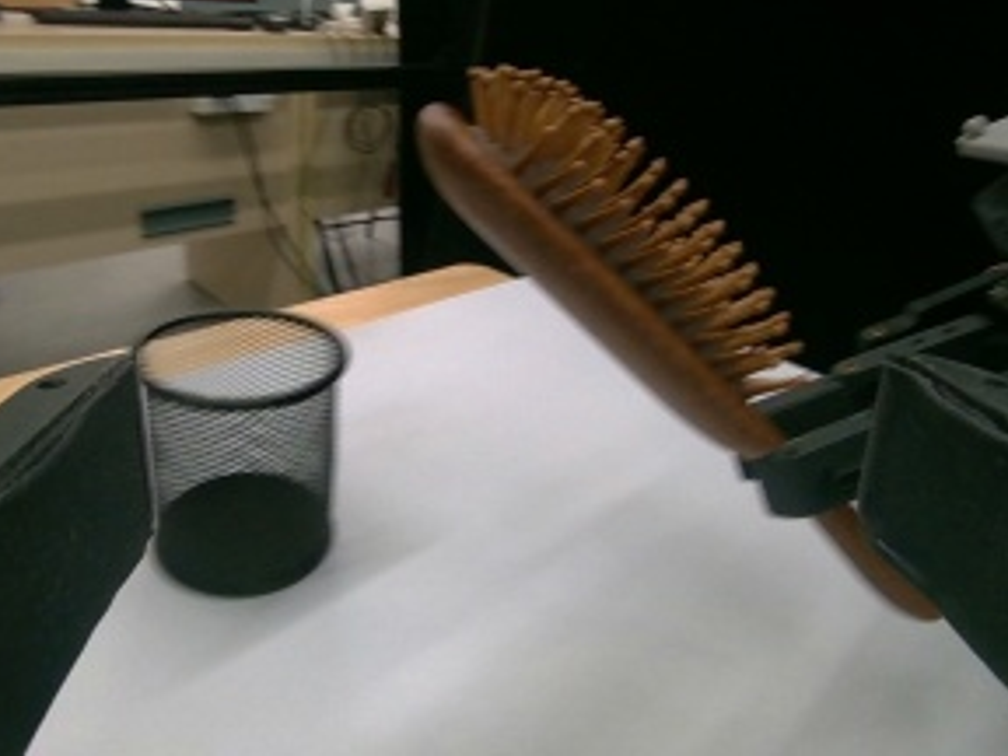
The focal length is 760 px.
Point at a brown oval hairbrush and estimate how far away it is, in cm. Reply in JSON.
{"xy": [582, 215], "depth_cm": 18.5}
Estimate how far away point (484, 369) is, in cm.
53.1
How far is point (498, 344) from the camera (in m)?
0.568
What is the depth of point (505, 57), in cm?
151.0
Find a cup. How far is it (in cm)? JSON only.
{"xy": [236, 365], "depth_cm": 34.3}
